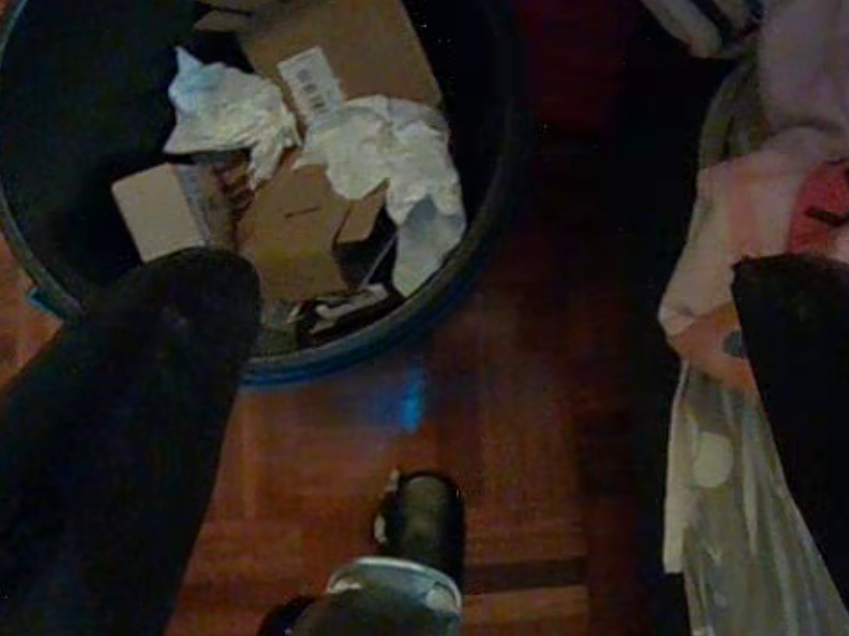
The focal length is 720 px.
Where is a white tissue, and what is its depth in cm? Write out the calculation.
Pixel: (230, 110)
Edge pixels: (168, 96), (291, 146)
Span in pixels = √((291 − 168)² + (146 − 96)²) = 133 px
Actual span ≈ 9.1 cm
Distance = focal length × actual span ÷ span in pixels = 720 × 9.1 ÷ 133 = 49.3 cm
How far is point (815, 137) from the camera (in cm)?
27.3
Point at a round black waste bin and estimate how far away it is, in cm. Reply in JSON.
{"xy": [79, 68], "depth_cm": 44.2}
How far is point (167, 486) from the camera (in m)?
0.073
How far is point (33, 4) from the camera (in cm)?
39.5
